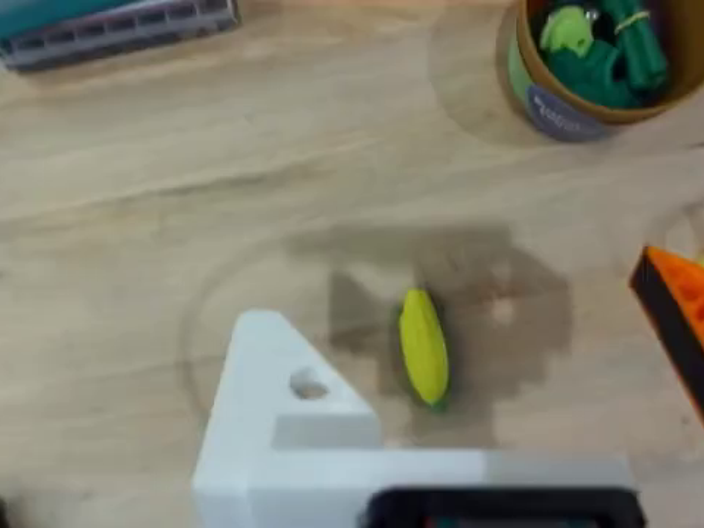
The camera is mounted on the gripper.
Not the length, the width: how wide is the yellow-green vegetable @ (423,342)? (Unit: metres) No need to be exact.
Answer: 0.03 m
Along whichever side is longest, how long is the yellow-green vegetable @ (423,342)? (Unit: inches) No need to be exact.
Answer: 3 in
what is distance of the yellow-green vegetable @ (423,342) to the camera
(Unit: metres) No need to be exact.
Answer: 0.40 m
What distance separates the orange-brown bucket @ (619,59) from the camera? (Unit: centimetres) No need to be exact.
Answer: 40 cm
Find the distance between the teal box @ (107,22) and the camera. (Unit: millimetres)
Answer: 428 mm
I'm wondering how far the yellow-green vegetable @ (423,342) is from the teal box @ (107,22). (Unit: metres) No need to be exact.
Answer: 0.36 m
